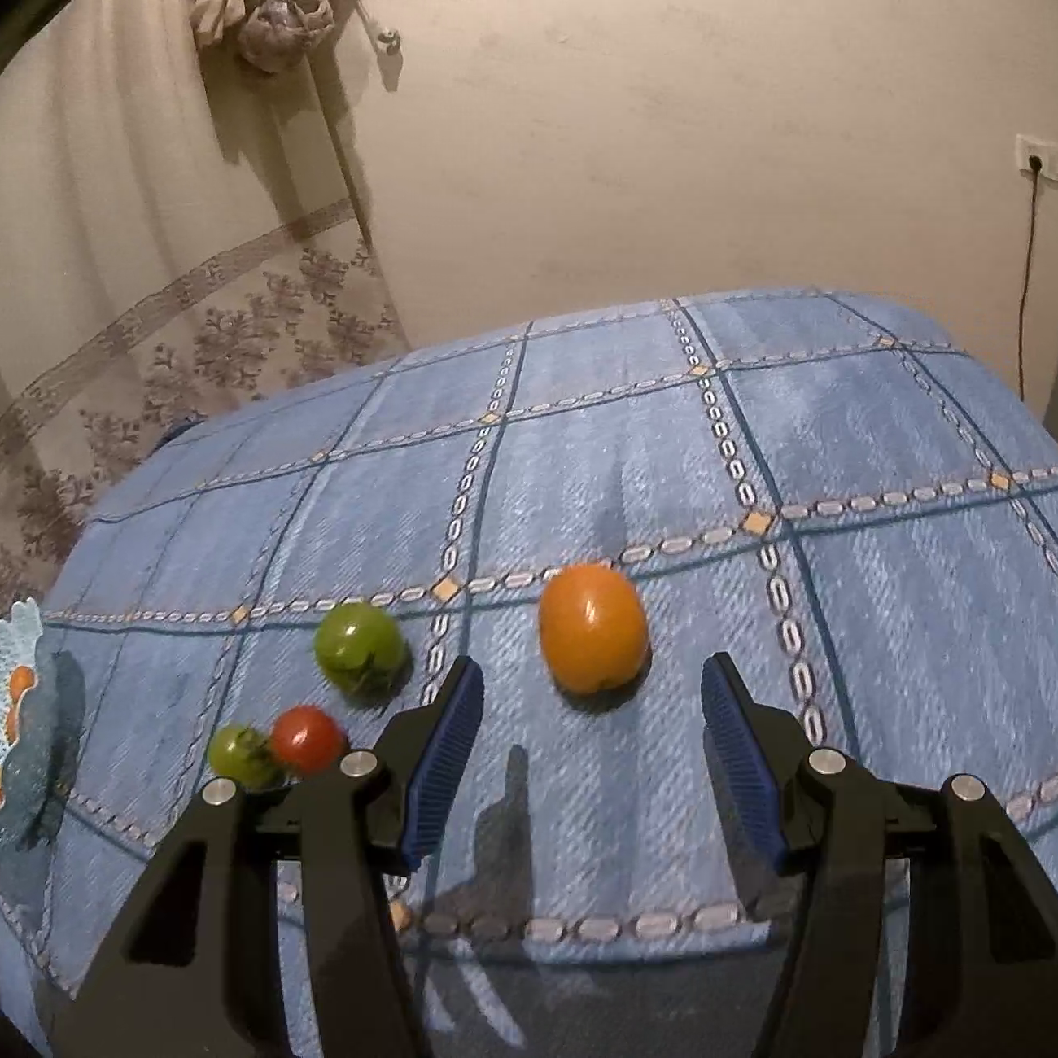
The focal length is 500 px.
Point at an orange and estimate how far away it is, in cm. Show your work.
Pixel: (594, 633)
Edges: (579, 564), (605, 689)
Size in pixels = √((605 − 579)² + (689 − 564)²) = 128 px
Real size ≈ 3.9 cm
Depth = focal length × real size / size in pixels = 500 × 3.9 / 128 = 15.2 cm
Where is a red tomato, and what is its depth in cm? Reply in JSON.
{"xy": [309, 740], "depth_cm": 13.8}
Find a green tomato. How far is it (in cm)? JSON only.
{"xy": [237, 751], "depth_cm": 13.3}
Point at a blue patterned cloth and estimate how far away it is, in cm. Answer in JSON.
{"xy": [820, 494], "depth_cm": 18.4}
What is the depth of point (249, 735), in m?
0.140
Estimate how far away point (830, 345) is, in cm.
26.8
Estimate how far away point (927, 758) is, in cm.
10.9
